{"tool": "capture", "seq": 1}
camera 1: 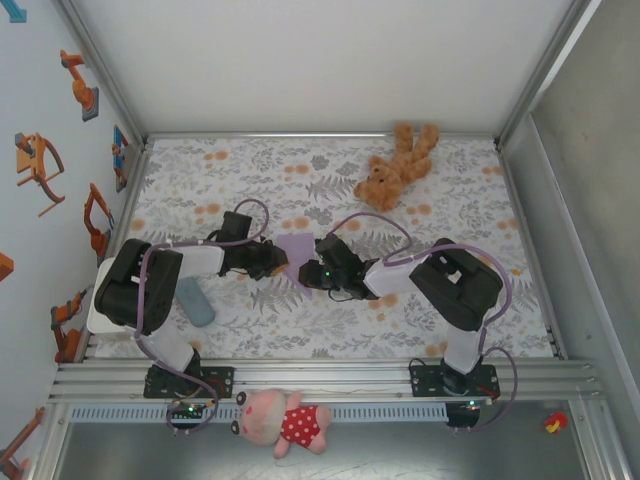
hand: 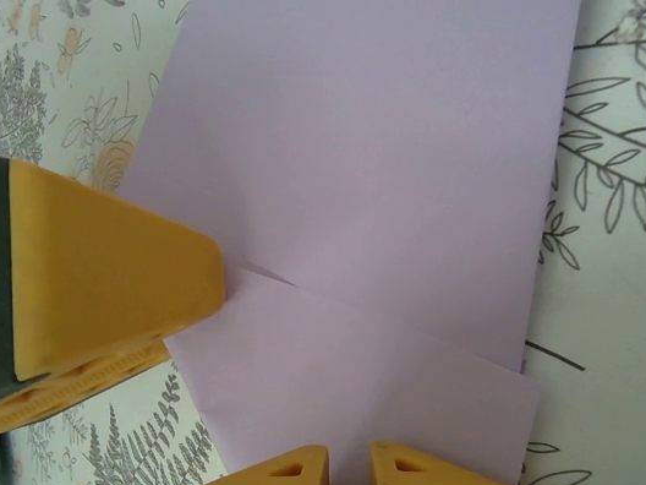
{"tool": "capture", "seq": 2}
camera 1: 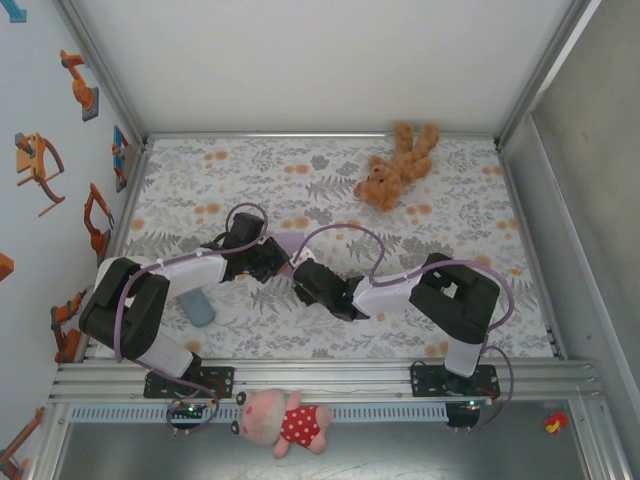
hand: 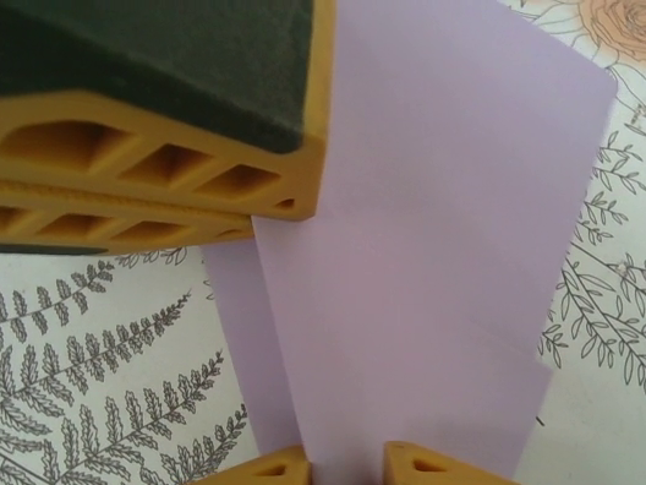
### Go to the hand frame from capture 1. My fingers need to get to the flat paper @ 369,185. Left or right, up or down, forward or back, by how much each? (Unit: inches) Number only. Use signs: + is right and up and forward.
(0.2, 1.9, 1.1)

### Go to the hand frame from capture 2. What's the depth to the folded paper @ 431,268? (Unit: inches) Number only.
4.7

